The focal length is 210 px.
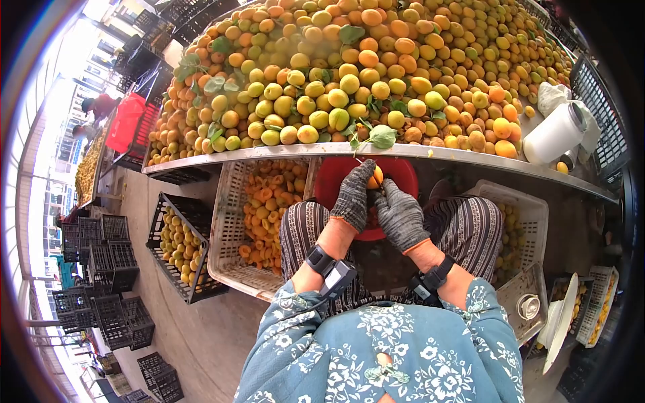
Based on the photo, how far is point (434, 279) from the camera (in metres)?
0.30

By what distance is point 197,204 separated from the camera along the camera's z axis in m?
1.04

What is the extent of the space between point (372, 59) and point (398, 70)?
0.07 m

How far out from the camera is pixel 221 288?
0.91 meters

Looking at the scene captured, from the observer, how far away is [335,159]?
61.3 cm

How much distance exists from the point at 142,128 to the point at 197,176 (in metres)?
0.47

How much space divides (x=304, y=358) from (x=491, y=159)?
505mm

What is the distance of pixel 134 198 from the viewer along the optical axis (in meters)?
1.33

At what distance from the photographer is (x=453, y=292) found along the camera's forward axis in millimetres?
275

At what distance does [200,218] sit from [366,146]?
0.89 meters

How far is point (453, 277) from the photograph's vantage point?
0.28 m

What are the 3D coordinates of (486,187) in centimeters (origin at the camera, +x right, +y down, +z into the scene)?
(50.2, -8.2, 47.8)

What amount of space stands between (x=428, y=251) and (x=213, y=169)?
1.07m

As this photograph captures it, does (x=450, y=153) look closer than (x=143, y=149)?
Yes

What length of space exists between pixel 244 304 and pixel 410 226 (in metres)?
0.91

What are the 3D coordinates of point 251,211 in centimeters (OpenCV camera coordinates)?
(-27.6, -1.0, 79.4)

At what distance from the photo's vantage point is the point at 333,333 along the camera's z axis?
11.11 inches

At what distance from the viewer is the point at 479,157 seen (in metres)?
0.33

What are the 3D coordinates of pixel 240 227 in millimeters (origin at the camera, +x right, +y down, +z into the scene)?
(-345, 60, 836)
